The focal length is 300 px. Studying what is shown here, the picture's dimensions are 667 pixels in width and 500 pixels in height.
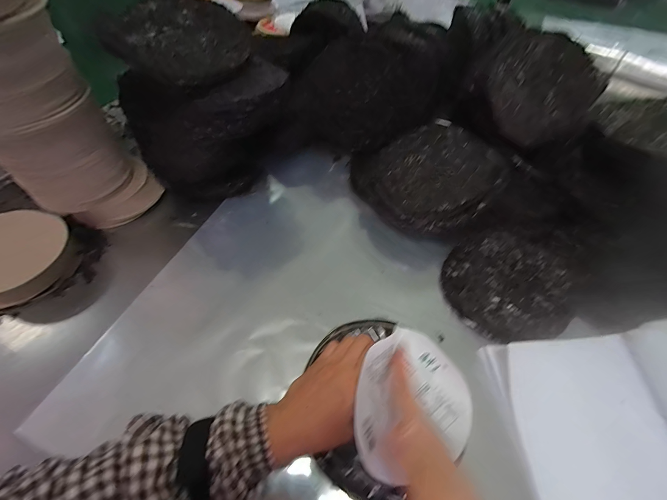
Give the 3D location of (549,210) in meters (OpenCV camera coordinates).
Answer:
(0.400, -0.074, 0.556)

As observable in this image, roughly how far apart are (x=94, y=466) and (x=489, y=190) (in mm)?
609

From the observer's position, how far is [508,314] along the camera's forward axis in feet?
1.580

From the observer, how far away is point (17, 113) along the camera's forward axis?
1.232ft

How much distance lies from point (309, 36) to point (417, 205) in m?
0.479

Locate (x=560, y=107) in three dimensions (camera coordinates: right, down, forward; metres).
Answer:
(0.433, -0.272, 0.572)

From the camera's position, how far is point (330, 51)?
0.567m

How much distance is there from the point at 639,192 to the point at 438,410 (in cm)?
51.0

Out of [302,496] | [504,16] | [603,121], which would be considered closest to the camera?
[302,496]

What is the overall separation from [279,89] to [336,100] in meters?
0.183

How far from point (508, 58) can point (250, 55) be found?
46.9 centimetres

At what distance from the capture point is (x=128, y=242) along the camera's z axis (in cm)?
55.8

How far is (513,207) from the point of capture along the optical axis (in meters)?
0.567

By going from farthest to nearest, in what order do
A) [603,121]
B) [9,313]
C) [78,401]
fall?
[603,121], [9,313], [78,401]

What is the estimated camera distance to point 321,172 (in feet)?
2.338

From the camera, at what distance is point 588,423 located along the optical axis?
0.433 m

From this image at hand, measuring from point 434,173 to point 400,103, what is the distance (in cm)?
19.7

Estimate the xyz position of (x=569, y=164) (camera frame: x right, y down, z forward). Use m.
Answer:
(0.445, -0.161, 0.564)

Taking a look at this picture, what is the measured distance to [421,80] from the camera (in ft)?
1.994

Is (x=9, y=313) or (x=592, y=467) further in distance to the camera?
(x=9, y=313)

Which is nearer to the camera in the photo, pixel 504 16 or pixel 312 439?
pixel 312 439

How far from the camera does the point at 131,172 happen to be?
0.553m

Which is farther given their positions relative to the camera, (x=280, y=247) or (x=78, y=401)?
(x=280, y=247)
